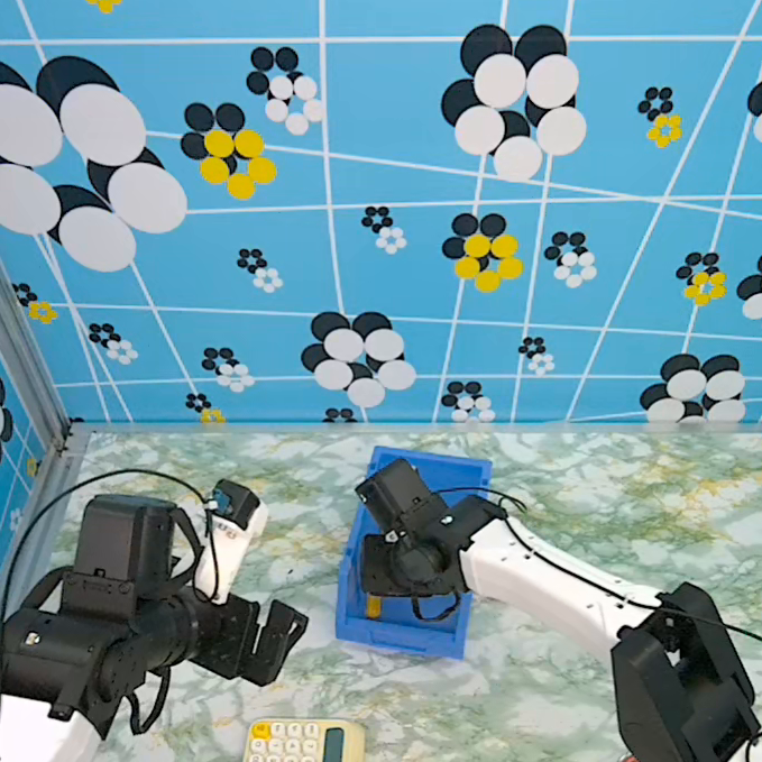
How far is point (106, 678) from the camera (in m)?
0.495
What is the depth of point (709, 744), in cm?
61.4
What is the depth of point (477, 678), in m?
0.969
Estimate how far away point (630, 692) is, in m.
0.605
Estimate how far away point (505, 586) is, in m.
0.709
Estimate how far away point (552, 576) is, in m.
0.673
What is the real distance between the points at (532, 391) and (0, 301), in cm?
73.5
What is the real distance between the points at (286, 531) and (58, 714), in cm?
64.9
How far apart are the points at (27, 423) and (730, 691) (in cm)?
102.0
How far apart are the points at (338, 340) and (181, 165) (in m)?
0.309
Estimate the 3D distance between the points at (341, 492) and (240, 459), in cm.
16.0
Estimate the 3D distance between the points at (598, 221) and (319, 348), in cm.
40.9
